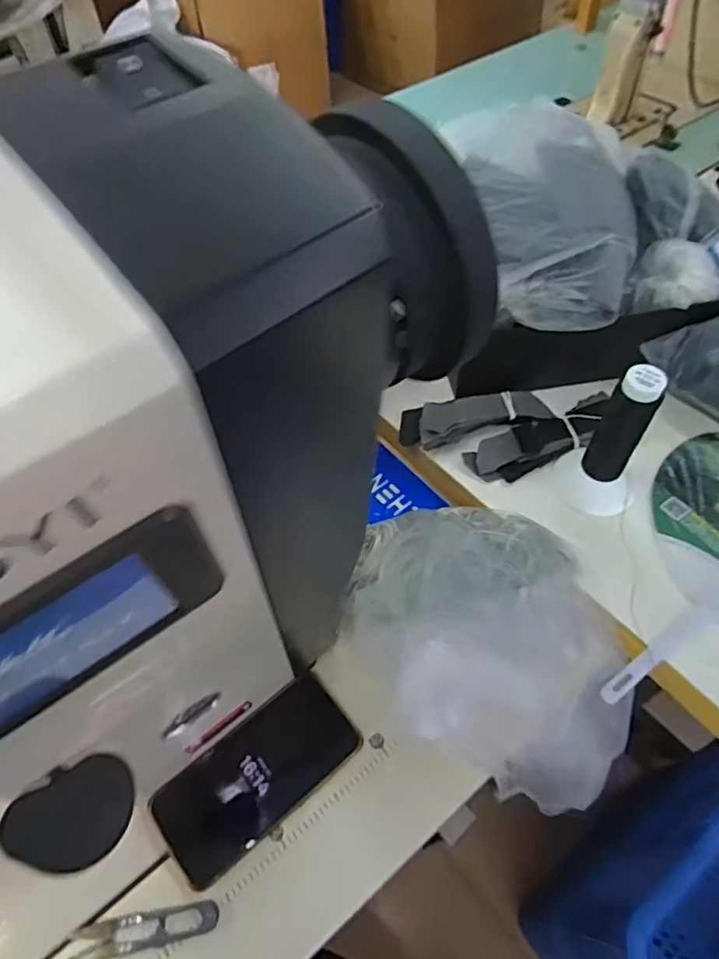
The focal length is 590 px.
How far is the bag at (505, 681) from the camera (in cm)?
47.4
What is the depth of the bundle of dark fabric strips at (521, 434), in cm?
58.5
